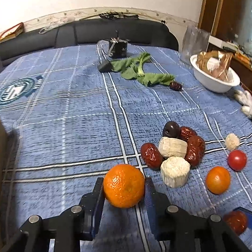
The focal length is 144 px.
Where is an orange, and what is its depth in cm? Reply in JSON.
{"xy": [124, 189], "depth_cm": 10.2}
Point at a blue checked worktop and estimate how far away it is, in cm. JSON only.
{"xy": [69, 127], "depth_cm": 18.5}
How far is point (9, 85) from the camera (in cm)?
27.0
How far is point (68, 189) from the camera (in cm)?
13.4
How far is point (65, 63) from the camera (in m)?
0.35
